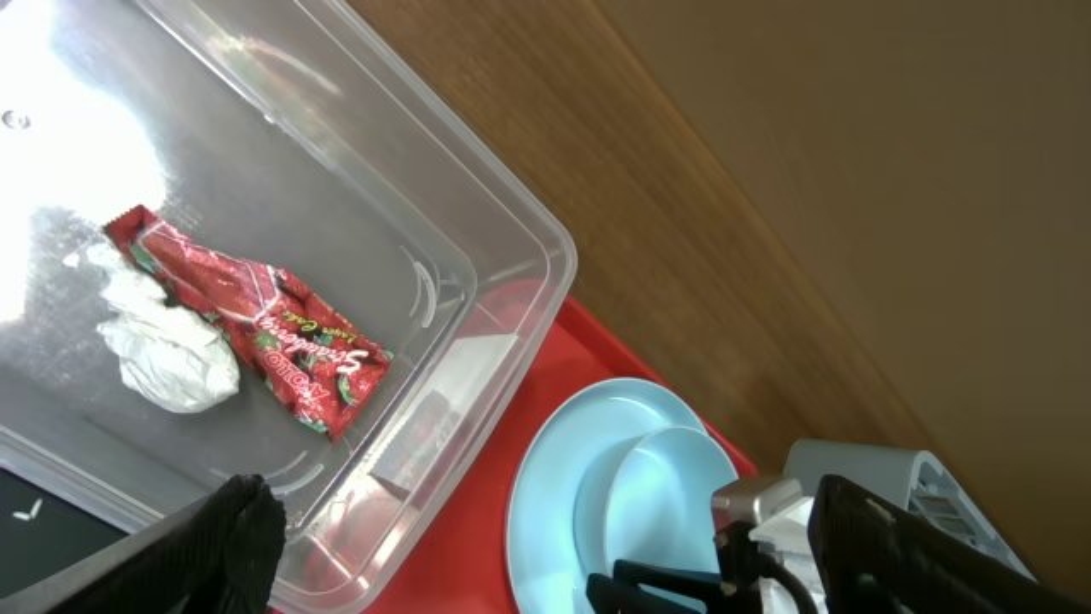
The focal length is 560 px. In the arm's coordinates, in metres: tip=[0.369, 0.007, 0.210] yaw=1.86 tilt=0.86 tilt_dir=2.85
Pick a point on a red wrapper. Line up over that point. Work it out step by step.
Red wrapper: pixel (319, 365)
Spot straight below the gripper: (304, 459)
Gap right in the image ≈ 0.000 m
Gap up in the image ≈ 0.045 m
Image right, in the arm's axes = (cos(yaw), sin(yaw)) = (cos(1.86), sin(1.86)) = (-0.285, 0.958)
Image up, in the arm's axes = (-sin(yaw), cos(yaw)) = (-0.958, -0.285)
Move = gap right * image right + gap up * image up = 0.000 * (-0.285, 0.958) + 0.045 * (-0.958, -0.285) = (-0.043, -0.013) m
Target = tip + move = (0.369, 0.007) + (-0.043, -0.013) = (0.326, -0.006) m
Length of the move = sqrt((-0.043)^2 + (-0.013)^2) = 0.045 m
Lined up already (within 0.02 m)? 0.045 >= 0.02, so no
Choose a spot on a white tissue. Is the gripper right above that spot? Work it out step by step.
White tissue: pixel (179, 367)
Spot straight below the gripper: (304, 459)
Gap right in the image ≈ -0.058 m
Gap up in the image ≈ 0.038 m
Image right, in the arm's axes = (cos(yaw), sin(yaw)) = (cos(1.86), sin(1.86)) = (-0.285, 0.958)
Image up, in the arm's axes = (-sin(yaw), cos(yaw)) = (-0.958, -0.285)
Move = gap right * image right + gap up * image up = -0.058 * (-0.285, 0.958) + 0.038 * (-0.958, -0.285) = (-0.020, -0.066) m
Target = tip + move = (0.369, 0.007) + (-0.020, -0.066) = (0.349, -0.059) m
Length of the move = sqrt((-0.020)^2 + (-0.066)^2) = 0.069 m
Lined up (within 0.02 m)? 0.069 >= 0.02, so no
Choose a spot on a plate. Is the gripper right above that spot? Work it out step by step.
Plate: pixel (619, 408)
Spot straight below the gripper: (304, 459)
Gap right in the image ≈ 0.200 m
Gap up in the image ≈ 0.032 m
Image right, in the arm's axes = (cos(yaw), sin(yaw)) = (cos(1.86), sin(1.86)) = (-0.285, 0.958)
Image up, in the arm's axes = (-sin(yaw), cos(yaw)) = (-0.958, -0.285)
Move = gap right * image right + gap up * image up = 0.200 * (-0.285, 0.958) + 0.032 * (-0.958, -0.285) = (-0.088, 0.182) m
Target = tip + move = (0.369, 0.007) + (-0.088, 0.182) = (0.281, 0.189) m
Length of the move = sqrt((-0.088)^2 + 0.182^2) = 0.202 m
Lined up (within 0.02 m)? 0.202 >= 0.02, so no
